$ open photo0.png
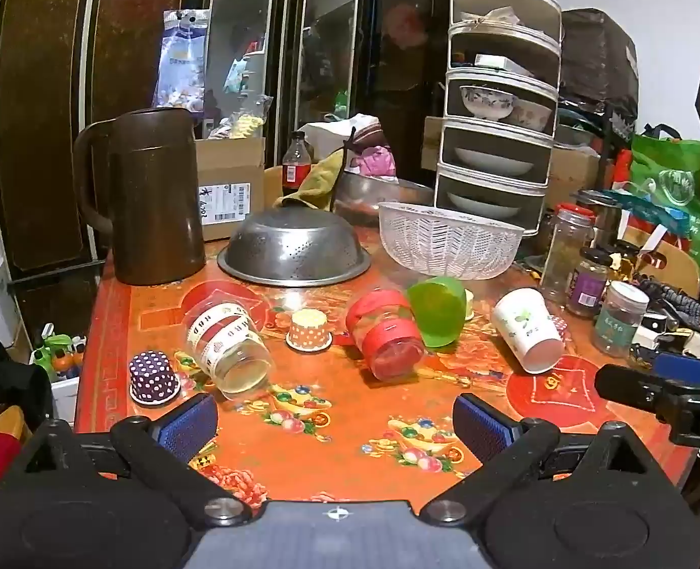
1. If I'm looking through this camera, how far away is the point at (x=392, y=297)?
35.9 cm
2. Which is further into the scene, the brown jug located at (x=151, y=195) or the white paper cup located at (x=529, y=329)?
the brown jug
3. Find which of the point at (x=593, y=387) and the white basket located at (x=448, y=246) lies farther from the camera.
the white basket located at (x=448, y=246)
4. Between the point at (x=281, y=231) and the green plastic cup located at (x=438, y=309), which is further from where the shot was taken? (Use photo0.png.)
the point at (x=281, y=231)
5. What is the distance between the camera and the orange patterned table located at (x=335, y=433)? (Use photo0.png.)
28.7 cm
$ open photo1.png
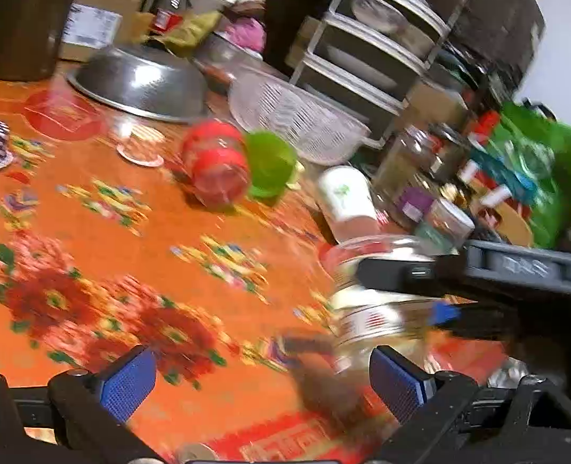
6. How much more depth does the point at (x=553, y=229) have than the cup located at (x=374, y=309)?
72.0 cm
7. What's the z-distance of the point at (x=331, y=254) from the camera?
43.0 cm
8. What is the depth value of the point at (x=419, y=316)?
20.5 cm
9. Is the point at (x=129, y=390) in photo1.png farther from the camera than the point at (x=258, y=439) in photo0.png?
no
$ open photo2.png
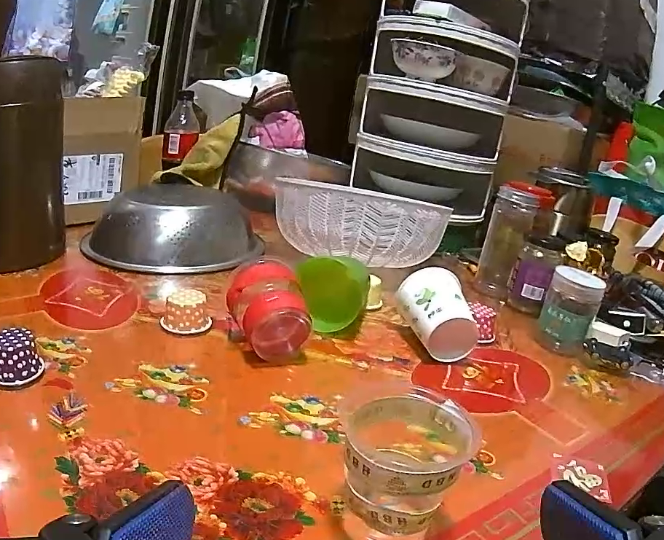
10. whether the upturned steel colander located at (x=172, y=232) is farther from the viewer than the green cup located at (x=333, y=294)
yes
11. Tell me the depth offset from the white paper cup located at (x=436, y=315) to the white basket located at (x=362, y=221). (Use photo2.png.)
16.0 cm
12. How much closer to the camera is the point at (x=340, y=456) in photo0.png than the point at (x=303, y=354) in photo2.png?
21.8 cm
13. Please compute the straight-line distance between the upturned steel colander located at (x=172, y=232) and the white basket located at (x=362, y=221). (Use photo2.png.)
22.9 cm
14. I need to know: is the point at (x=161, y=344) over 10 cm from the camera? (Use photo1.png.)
yes
